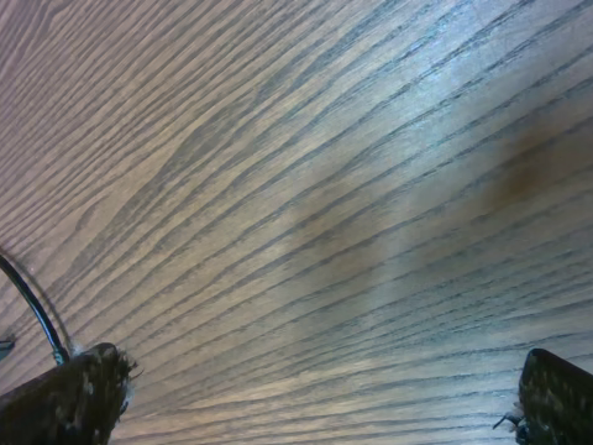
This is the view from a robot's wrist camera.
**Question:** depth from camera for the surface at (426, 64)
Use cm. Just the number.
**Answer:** 13.2

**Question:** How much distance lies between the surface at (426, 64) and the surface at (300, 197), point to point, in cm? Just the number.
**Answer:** 6.9

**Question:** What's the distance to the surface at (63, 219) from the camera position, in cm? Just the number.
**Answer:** 23.3

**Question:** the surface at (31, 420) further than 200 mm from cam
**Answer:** No.

